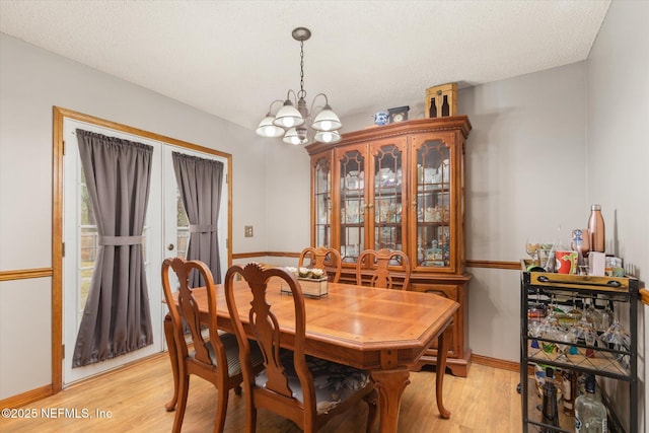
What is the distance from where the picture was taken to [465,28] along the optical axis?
212cm

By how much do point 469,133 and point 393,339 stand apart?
7.67 feet

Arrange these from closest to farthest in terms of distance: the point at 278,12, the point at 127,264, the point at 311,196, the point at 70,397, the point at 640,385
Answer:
the point at 640,385 < the point at 278,12 < the point at 70,397 < the point at 127,264 < the point at 311,196

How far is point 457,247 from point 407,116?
129 cm

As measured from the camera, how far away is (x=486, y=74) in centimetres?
275

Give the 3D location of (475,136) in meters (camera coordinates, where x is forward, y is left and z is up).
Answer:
(2.95, -1.38, 0.73)

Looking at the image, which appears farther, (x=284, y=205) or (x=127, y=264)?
(x=284, y=205)

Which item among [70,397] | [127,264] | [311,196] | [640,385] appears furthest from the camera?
[311,196]

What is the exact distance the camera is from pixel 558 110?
8.59 ft

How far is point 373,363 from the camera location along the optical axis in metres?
1.25

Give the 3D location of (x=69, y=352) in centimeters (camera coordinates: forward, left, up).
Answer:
(246, 194, -103)

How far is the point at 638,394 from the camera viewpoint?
1500mm

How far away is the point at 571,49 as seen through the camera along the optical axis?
237cm

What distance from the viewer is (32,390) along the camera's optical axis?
224 centimetres

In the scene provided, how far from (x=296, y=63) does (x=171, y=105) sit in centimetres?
147

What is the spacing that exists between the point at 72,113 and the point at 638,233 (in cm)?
365

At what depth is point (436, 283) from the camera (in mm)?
2725

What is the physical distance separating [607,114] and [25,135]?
12.6ft

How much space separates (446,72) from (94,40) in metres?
2.66

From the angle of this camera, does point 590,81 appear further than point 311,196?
No

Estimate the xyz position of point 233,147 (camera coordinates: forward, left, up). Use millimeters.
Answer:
(3896, 1096, 833)

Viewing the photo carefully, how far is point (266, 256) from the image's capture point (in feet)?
14.3
